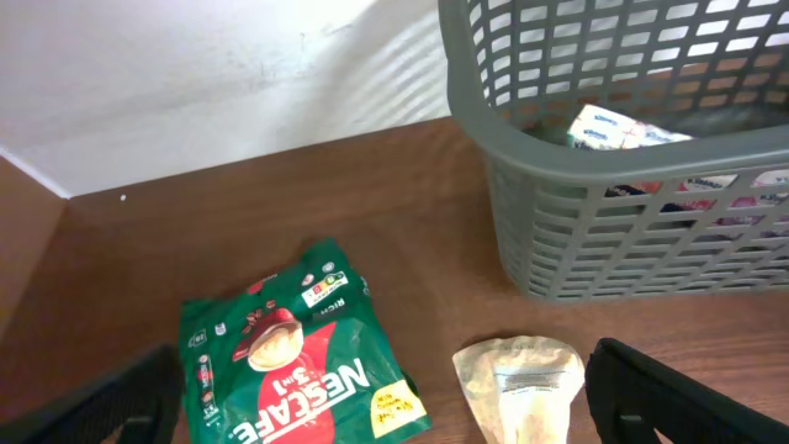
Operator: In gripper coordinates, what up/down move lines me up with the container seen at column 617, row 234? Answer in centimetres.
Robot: down 5.0
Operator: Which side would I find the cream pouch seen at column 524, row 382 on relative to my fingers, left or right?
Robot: right
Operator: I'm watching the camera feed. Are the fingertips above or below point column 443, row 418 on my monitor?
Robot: above
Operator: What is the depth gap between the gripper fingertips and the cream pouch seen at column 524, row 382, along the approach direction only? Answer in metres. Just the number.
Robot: 0.178
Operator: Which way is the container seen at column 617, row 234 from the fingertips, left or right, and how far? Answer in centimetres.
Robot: right 14.6
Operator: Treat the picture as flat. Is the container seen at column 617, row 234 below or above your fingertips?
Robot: above
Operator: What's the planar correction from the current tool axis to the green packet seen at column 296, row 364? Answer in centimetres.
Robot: left 9.0, down 20.4
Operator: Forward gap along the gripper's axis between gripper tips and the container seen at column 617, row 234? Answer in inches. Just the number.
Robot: 6.3
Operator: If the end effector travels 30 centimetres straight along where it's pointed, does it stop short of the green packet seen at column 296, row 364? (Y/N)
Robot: N
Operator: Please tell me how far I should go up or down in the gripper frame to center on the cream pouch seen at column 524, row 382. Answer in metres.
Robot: down 0.204
